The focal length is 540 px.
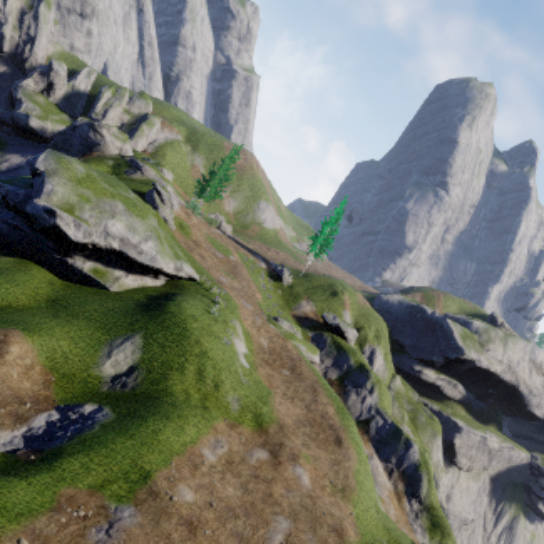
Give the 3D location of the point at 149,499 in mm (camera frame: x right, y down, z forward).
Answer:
(-5156, 9649, 21324)

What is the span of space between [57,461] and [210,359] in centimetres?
1256

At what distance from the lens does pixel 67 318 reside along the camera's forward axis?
32574 millimetres

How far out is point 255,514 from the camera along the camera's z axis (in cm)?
2363

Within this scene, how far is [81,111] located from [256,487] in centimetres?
6266

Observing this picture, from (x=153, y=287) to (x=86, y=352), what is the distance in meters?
10.6

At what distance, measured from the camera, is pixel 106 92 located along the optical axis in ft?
235

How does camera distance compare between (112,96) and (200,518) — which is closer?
(200,518)

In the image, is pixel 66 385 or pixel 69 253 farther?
pixel 69 253

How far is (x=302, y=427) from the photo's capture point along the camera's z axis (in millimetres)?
33855

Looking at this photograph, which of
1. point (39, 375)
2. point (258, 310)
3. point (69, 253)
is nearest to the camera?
point (39, 375)

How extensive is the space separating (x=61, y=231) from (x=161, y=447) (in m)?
17.7

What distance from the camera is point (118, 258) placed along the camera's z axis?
130ft

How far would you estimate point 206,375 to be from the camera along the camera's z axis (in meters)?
31.9

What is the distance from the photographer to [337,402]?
3968 centimetres

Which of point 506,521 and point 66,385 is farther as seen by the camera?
point 506,521

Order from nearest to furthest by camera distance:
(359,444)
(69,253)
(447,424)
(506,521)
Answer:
(359,444) < (69,253) < (447,424) < (506,521)

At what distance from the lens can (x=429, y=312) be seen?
69354 millimetres

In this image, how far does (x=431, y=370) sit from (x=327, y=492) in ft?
134

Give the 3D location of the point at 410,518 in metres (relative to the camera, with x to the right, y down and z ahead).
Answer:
(11.00, 19.46, 39.45)

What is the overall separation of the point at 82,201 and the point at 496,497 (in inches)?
2576

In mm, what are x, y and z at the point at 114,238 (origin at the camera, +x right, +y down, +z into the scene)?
(-10895, -1999, 38222)

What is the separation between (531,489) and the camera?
70.4 m
